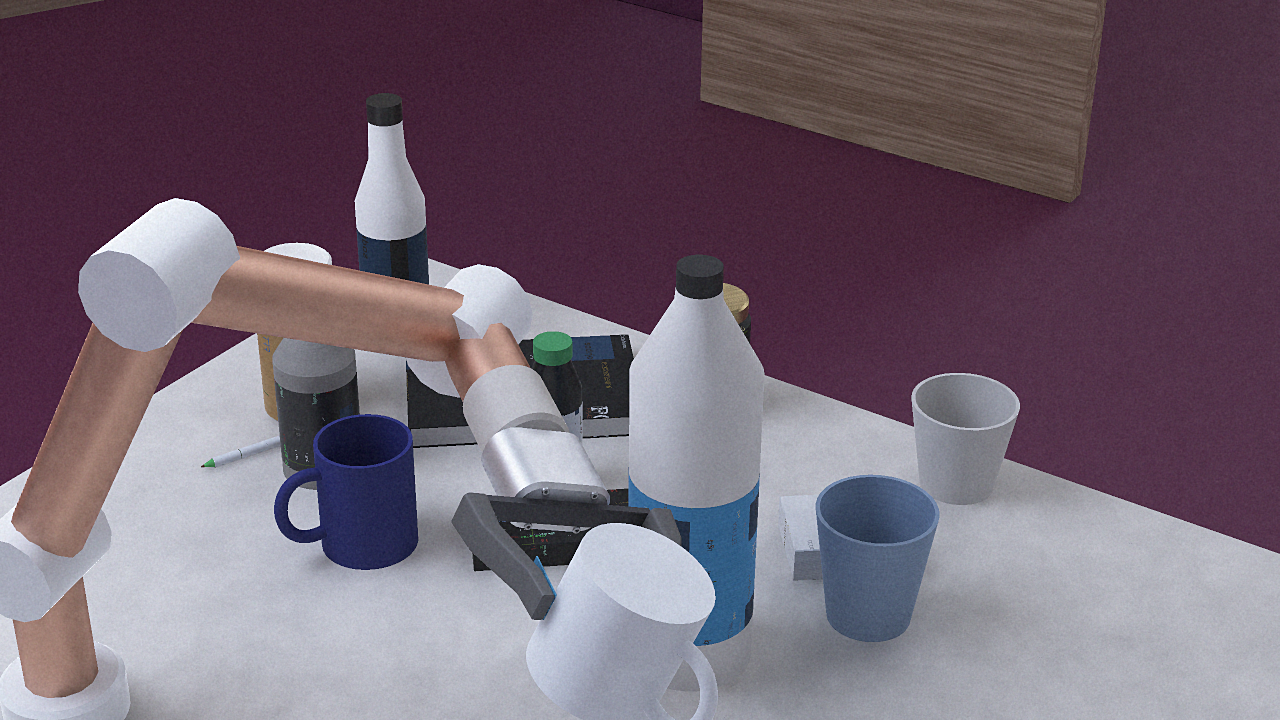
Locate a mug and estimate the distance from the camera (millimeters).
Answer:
[624, 627], 1101 millimeters

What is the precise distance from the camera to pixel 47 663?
4.344 feet

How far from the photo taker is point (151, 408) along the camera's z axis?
5.606ft

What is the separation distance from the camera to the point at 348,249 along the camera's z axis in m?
3.28

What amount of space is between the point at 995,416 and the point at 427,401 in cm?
46.5

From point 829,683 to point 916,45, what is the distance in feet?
7.33

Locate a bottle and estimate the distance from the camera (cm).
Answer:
(390,200), 171.2 cm

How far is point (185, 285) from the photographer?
112.5cm

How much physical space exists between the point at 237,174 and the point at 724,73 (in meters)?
0.91

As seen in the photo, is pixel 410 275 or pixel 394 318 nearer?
pixel 394 318

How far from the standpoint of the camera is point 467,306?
4.306ft

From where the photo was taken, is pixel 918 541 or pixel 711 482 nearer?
pixel 711 482

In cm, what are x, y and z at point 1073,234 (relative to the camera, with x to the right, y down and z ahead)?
(71.7, -20.8, 335.3)

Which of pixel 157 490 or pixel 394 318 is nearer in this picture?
pixel 394 318

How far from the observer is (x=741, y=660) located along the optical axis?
1.41 metres

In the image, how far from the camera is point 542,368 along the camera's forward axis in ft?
5.07

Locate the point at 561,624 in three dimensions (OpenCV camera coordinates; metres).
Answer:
(-0.044, 0.147, 1.125)

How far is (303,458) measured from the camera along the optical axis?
159.4cm

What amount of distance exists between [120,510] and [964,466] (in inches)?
25.90
